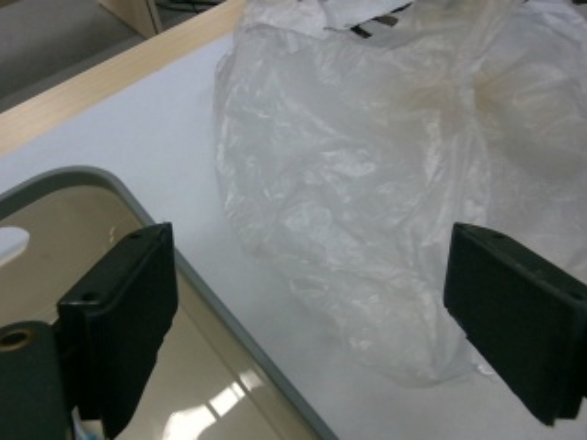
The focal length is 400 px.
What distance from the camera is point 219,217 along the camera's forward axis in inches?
11.60

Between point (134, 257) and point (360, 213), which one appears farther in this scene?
point (360, 213)

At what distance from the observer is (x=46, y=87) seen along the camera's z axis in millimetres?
1543

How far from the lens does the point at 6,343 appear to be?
6.1 centimetres

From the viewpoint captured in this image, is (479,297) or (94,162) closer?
(479,297)

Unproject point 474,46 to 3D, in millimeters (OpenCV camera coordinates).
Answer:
(81, -78, 181)

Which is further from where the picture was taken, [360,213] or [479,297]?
[360,213]

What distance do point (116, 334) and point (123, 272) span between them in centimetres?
1.2

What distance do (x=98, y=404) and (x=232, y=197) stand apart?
17.8 centimetres

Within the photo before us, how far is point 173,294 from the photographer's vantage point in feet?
0.302

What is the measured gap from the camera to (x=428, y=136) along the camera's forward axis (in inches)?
7.28

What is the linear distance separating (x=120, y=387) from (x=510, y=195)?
11.69 inches

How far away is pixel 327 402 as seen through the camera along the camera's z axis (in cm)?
21.8

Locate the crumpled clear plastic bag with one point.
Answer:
[406,184]

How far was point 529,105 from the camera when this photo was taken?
13.43 inches

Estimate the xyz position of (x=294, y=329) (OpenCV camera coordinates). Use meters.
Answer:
(0.000, 0.066, 0.242)

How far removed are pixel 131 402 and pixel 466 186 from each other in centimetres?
14.4

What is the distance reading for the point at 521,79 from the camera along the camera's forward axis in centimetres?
35.8
